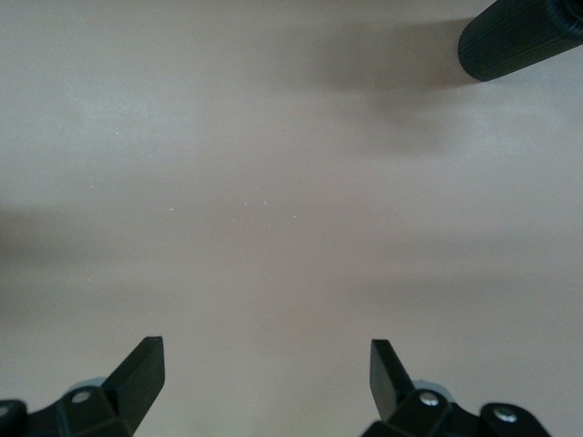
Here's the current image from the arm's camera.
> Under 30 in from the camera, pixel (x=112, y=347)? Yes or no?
Yes.
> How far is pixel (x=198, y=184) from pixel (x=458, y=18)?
Approximately 18.7 in.
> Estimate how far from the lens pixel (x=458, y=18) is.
Approximately 20.8 in.
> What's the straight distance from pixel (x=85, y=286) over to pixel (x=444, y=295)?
Approximately 24.1 in.
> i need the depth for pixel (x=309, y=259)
Approximately 23.2 in.
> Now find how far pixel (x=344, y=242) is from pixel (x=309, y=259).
Approximately 2.6 in.
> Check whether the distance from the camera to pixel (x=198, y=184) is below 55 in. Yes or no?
Yes.
